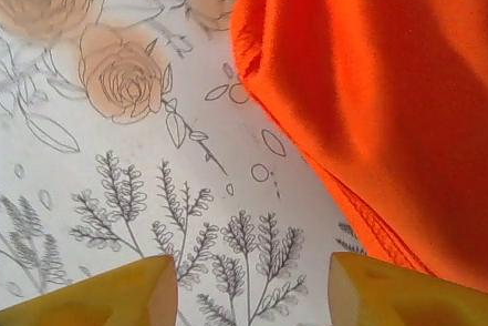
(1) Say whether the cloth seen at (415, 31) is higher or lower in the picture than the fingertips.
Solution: higher
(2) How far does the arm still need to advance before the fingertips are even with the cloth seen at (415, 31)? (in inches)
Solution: 1.4
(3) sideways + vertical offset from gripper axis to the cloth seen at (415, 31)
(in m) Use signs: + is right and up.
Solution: [+0.041, +0.044]
